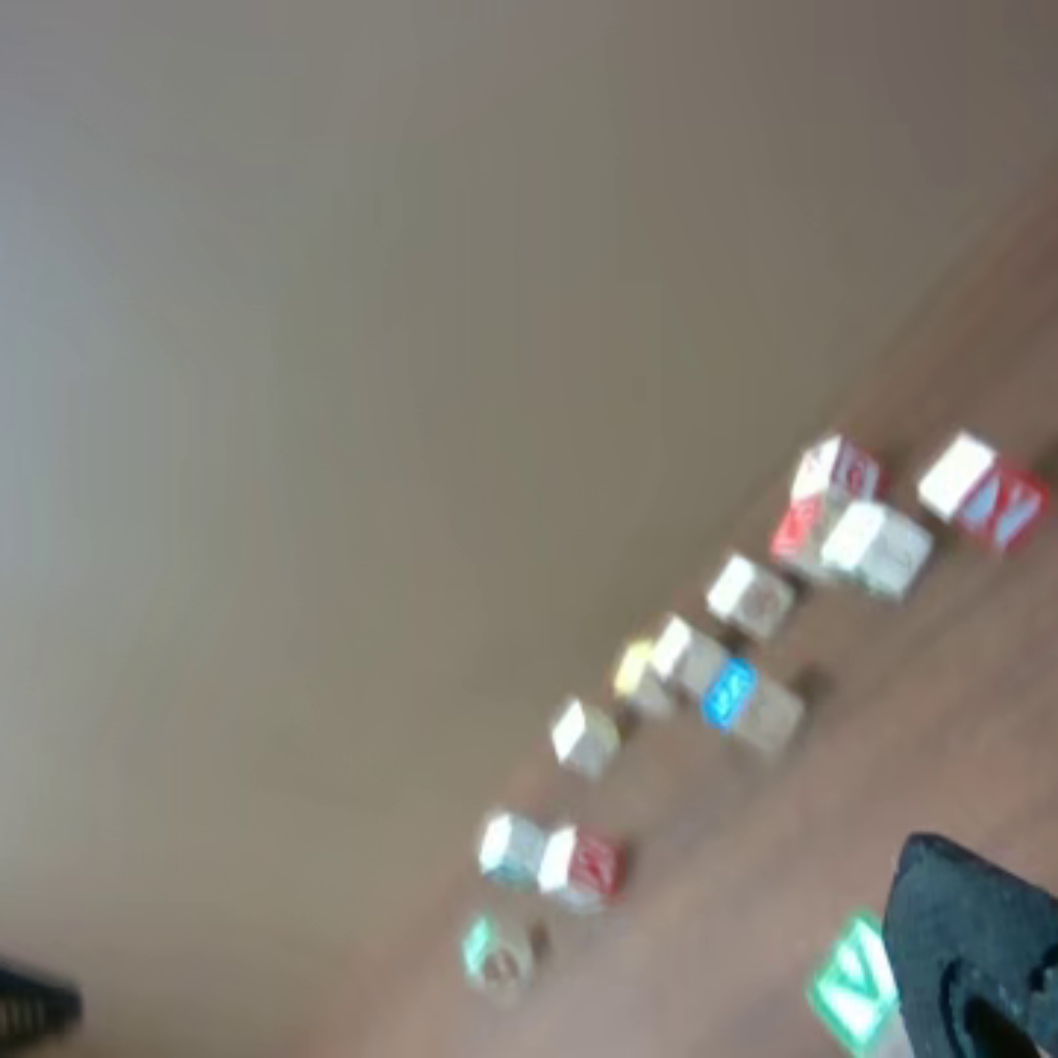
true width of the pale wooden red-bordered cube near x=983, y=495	3 cm.
